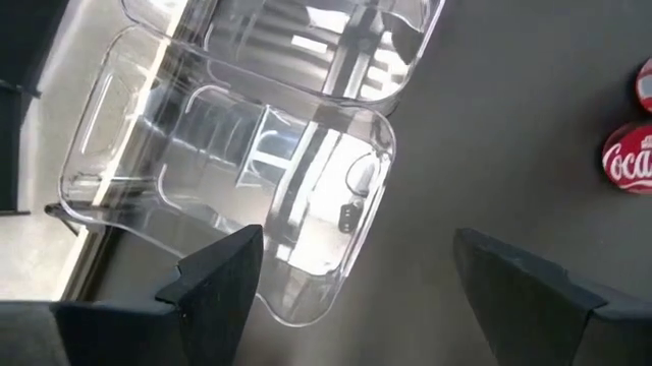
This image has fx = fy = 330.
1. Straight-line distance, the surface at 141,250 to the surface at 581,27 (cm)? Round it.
52 centimetres.
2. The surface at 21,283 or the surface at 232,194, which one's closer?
The surface at 232,194.
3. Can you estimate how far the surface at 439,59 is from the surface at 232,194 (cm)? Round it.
26 centimetres.
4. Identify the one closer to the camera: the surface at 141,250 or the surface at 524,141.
The surface at 524,141.
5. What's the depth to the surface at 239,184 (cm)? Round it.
36 centimetres.
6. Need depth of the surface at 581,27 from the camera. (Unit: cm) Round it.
31 centimetres.
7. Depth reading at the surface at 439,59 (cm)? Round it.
34 centimetres.
